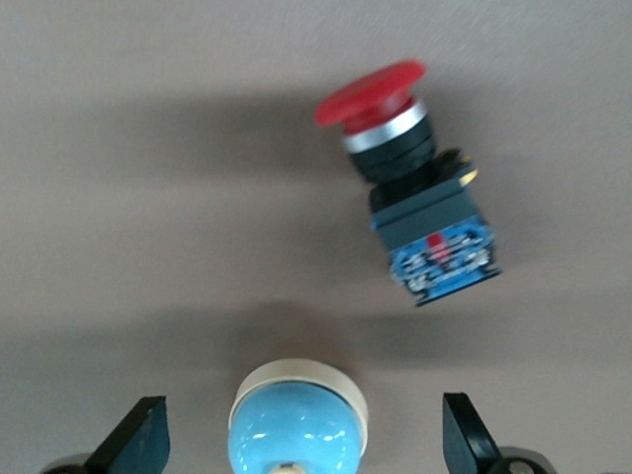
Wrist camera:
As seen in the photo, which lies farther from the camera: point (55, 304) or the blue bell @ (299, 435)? point (55, 304)
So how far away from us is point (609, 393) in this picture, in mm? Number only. 202
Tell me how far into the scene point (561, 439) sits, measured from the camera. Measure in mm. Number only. 214
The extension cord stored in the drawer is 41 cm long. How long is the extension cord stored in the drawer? The extension cord is 41 cm long.
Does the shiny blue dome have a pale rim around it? Yes, it does.
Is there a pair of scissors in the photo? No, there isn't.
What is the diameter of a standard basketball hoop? 18 inches (about 46 cm)
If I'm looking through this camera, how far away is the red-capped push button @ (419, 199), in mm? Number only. 152
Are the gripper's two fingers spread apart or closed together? The gripper's two fingers are spread apart.
